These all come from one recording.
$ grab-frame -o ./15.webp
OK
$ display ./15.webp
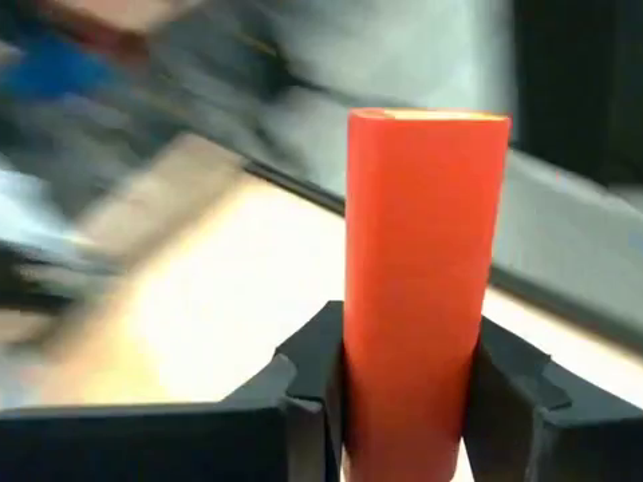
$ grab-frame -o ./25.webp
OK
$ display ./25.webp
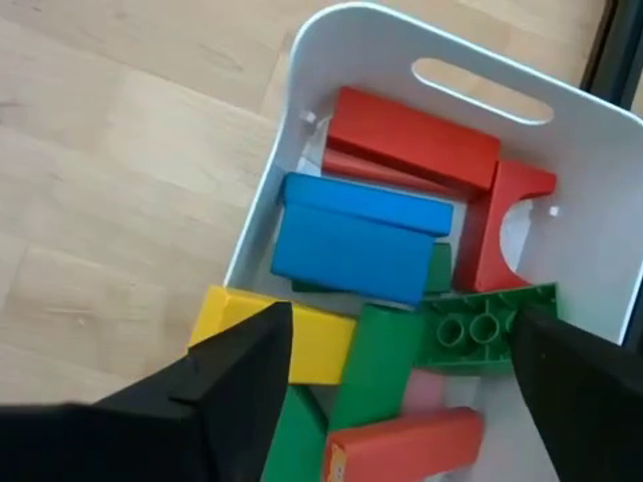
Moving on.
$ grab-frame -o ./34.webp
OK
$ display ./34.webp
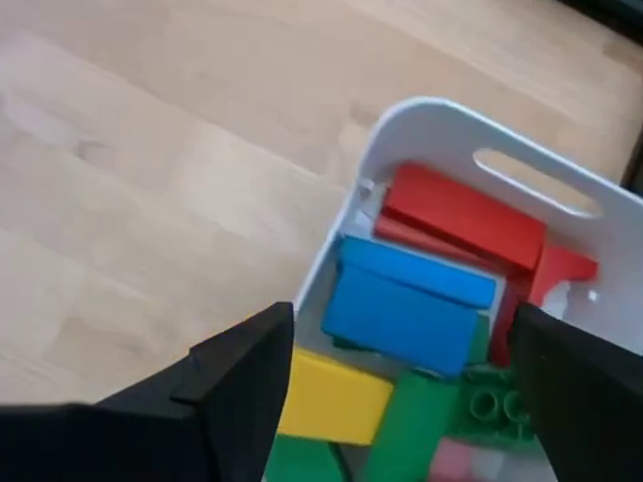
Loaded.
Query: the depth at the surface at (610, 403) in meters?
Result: approximately 0.06 metres
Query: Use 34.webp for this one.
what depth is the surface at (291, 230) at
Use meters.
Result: approximately 0.23 metres
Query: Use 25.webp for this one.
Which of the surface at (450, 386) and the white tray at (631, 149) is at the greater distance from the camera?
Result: the surface at (450, 386)
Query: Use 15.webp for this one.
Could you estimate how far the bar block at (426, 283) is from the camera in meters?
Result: approximately 0.07 metres
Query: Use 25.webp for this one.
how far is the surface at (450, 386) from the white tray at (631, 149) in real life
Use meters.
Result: approximately 0.13 metres
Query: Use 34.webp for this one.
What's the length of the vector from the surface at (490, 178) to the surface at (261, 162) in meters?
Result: approximately 0.12 metres
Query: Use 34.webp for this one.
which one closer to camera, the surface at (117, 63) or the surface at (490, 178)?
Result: the surface at (490, 178)
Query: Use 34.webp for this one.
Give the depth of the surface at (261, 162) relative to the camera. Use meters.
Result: approximately 0.23 metres
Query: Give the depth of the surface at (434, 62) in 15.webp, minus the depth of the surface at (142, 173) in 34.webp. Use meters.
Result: 2.42 metres
